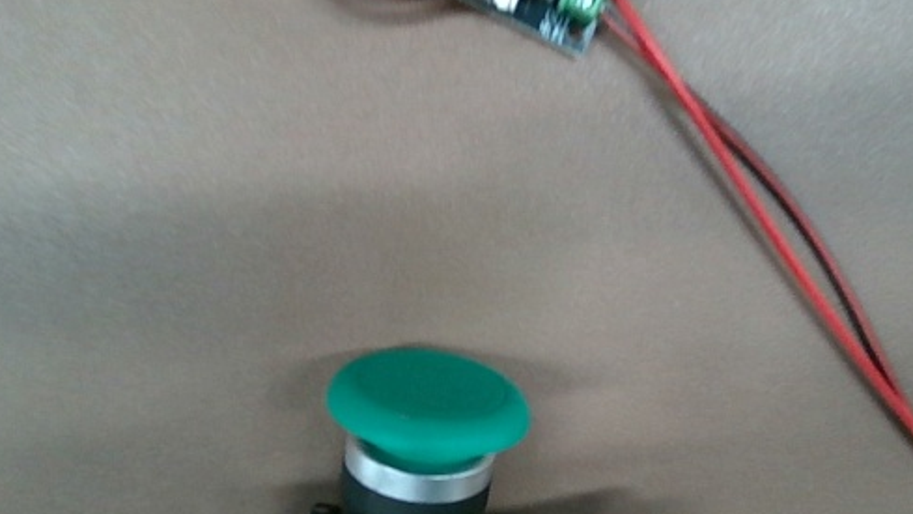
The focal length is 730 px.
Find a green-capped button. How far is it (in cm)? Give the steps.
Position in the image: (430, 408)
Opposite edges: (329, 410), (527, 410)
Apparent size = 527 - 329 = 198 px
True size ≈ 3.7 cm
Depth = focal length · true size / apparent size = 730 · 3.7 / 198 = 13.6 cm
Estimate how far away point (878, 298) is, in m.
0.158
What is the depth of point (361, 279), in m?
0.152
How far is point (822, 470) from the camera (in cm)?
16.4
